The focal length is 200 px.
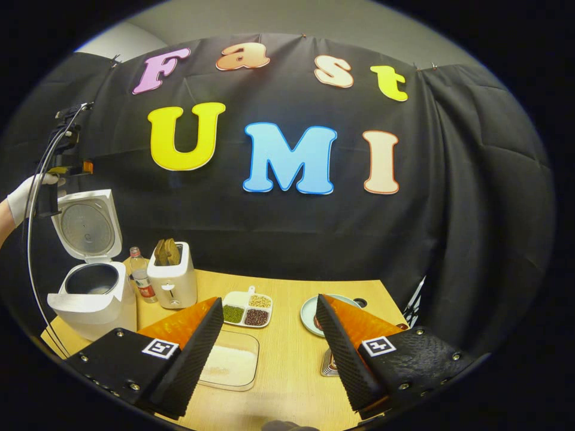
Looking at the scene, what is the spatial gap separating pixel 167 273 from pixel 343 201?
2.204 ft

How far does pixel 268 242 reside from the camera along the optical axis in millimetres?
764

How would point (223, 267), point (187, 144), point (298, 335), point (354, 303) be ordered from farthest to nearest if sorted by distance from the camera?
point (223, 267)
point (187, 144)
point (354, 303)
point (298, 335)

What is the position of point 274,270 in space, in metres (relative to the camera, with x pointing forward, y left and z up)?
(0.796, 0.052, -0.266)

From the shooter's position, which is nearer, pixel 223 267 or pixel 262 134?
pixel 262 134

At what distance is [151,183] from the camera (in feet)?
2.12

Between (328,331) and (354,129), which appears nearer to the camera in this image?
(328,331)

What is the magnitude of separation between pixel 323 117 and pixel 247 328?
864 millimetres

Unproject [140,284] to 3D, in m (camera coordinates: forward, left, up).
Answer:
(0.402, 0.418, -0.225)

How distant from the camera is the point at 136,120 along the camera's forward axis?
55.2cm

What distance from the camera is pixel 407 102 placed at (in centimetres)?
66.2

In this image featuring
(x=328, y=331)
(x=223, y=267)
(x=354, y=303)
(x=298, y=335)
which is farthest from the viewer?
(x=223, y=267)

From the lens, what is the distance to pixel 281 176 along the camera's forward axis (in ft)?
2.33

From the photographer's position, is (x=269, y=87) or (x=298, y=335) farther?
(x=269, y=87)

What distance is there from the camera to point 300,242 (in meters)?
0.77

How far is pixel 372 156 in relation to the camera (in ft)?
2.33

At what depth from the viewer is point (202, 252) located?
74.8 cm

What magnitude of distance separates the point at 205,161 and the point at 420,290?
1.22 metres

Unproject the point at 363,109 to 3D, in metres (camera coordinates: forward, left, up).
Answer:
(0.665, -0.337, 0.515)

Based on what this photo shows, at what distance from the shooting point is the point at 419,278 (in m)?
0.77

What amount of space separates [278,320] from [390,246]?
612 mm

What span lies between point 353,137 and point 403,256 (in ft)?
2.10

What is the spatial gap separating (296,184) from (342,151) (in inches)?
9.45
